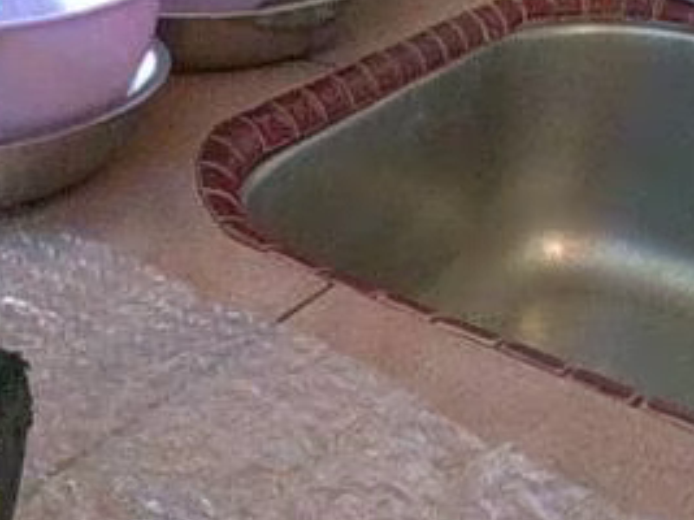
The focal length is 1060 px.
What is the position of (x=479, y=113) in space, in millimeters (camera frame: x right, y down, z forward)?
(66, -74, 535)

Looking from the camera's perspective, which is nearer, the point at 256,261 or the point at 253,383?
the point at 253,383

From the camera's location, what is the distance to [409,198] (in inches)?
19.72

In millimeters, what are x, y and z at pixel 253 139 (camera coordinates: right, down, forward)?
(-36, -46, 401)

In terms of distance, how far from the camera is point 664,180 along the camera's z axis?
1.884 feet

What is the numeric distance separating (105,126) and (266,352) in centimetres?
10.2

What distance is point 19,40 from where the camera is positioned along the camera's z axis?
290mm

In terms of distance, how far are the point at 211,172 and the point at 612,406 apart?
0.559 ft

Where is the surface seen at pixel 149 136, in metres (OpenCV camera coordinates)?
(-0.073, -0.045, 0.385)

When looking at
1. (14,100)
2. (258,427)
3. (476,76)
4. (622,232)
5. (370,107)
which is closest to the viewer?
(258,427)

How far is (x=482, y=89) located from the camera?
0.532 meters

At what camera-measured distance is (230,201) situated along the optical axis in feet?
1.165

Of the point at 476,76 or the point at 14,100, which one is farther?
the point at 476,76

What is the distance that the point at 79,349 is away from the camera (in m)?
0.266

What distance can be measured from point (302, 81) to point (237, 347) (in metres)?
0.198

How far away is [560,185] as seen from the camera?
0.586m

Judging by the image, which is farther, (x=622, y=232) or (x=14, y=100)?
(x=622, y=232)

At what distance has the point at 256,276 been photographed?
11.94 inches

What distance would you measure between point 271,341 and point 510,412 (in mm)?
65

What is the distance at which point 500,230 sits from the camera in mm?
578

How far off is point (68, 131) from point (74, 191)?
32 mm

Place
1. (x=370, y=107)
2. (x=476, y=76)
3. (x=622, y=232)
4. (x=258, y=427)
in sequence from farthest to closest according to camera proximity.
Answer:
(x=622, y=232) → (x=476, y=76) → (x=370, y=107) → (x=258, y=427)

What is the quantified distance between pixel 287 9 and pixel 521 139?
0.581 feet
